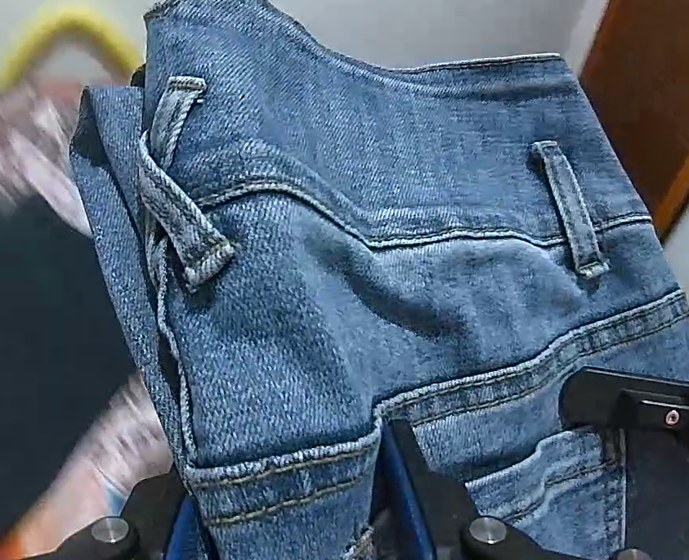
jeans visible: Yes
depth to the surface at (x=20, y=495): 0.26 m
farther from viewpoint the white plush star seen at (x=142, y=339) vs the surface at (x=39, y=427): No white plush star in view
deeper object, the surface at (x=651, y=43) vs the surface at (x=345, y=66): The surface at (x=651, y=43)
